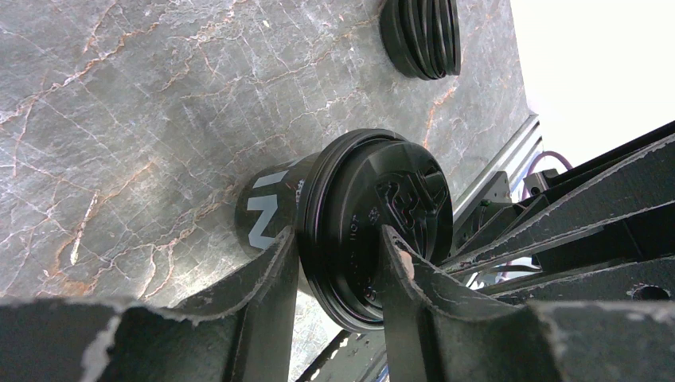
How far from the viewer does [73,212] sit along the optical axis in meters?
0.152

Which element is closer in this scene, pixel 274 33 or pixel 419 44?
pixel 274 33

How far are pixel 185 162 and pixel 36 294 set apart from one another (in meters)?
0.085

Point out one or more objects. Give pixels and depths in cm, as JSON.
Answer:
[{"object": "takeout coffee", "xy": [267, 215], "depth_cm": 17.0}]

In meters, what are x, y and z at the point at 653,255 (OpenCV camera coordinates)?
(0.121, 0.025, 0.133)

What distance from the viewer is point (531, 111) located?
0.602m

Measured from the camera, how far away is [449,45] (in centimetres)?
31.3

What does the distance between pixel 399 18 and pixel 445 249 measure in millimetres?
205

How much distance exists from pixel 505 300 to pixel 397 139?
0.269ft

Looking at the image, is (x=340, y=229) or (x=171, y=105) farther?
(x=171, y=105)

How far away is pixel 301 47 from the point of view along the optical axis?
24.2 centimetres

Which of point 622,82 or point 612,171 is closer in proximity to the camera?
point 612,171

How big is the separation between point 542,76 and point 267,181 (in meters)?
0.578

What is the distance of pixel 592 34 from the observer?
512 mm

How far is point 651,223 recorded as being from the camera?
133 mm

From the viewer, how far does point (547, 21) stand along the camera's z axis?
0.536 m

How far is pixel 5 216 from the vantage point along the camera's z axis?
0.451 ft

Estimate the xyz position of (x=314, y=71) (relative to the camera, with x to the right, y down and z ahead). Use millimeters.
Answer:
(-20, -88, 250)
